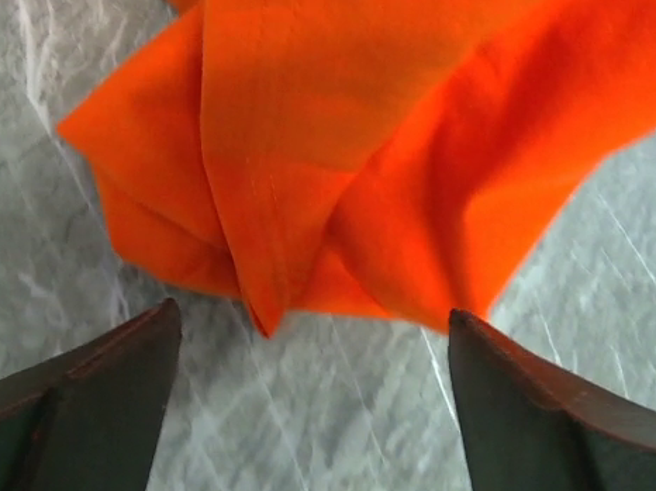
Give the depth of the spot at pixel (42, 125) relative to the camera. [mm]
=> 162 mm.
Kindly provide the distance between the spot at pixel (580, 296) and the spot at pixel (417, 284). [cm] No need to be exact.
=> 14 cm.
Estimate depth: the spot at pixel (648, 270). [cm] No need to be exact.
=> 34 cm.
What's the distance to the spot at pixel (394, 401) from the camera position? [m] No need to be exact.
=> 0.23 m.
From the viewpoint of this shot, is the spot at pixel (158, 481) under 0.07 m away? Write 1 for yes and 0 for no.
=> 0
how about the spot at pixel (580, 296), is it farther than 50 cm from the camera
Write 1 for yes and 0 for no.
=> 0
